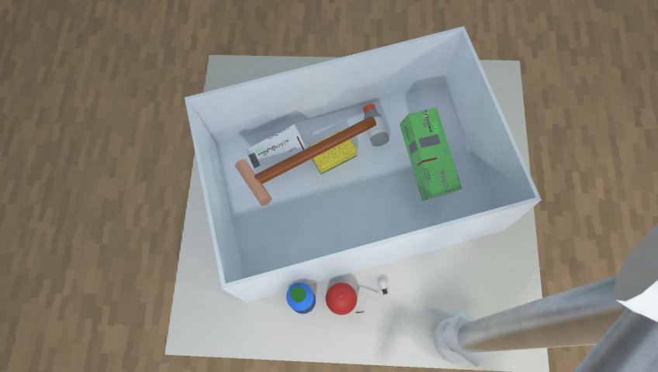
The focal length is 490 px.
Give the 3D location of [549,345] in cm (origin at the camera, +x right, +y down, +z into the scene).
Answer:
(23.8, 17.2, 53.1)

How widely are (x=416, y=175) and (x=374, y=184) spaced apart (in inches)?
4.74

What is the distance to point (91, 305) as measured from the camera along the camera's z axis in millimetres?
1830

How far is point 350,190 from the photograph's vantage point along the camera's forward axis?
3.785 ft

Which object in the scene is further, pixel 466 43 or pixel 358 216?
pixel 358 216

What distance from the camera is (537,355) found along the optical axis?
3.350ft

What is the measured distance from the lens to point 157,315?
1810mm

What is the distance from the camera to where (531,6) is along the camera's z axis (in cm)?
220.3

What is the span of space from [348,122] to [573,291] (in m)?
0.817

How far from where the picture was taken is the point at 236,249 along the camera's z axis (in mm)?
1091

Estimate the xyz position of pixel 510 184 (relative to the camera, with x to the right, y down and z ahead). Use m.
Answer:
(0.369, -0.002, 1.000)

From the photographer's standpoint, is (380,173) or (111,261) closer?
(380,173)

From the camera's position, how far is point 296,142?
108.3 centimetres

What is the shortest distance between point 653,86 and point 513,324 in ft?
6.330

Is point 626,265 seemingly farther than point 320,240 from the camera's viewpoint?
No

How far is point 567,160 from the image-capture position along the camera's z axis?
195.2cm

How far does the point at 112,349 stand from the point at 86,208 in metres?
0.565

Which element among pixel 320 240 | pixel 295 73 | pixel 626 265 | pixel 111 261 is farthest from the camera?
pixel 111 261

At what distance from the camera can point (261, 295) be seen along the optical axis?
41.24 inches

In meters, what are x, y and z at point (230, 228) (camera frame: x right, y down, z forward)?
(-0.218, 0.094, 1.094)

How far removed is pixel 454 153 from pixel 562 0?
58.38 inches

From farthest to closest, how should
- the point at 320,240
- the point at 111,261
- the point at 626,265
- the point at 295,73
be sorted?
the point at 111,261 → the point at 320,240 → the point at 295,73 → the point at 626,265

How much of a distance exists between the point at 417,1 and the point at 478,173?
1.348m
